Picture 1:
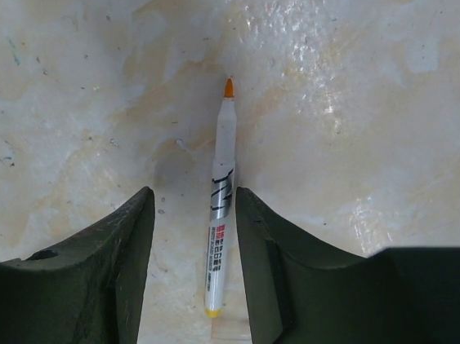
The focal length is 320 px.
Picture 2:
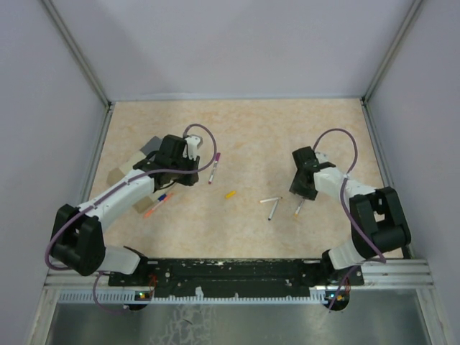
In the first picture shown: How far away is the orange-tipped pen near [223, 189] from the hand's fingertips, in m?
0.013 metres
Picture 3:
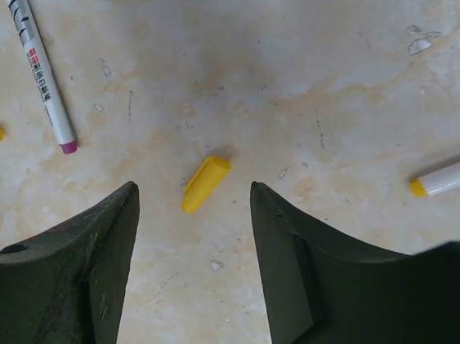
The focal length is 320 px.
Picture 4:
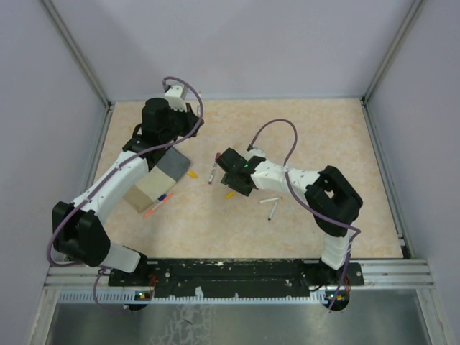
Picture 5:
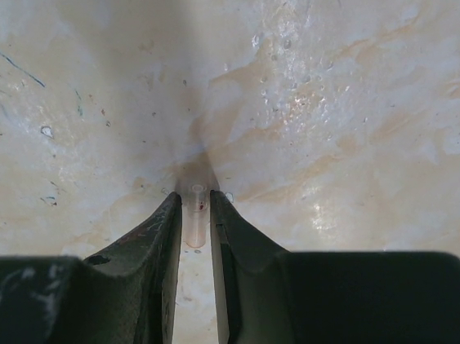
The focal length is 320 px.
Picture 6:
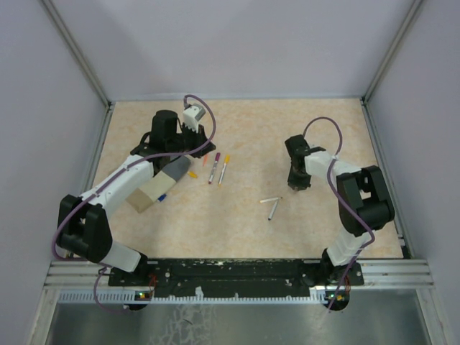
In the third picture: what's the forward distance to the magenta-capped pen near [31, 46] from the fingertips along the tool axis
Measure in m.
0.080 metres
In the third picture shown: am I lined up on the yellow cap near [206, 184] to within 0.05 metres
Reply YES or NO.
YES
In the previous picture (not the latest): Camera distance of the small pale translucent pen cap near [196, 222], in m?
0.159 metres
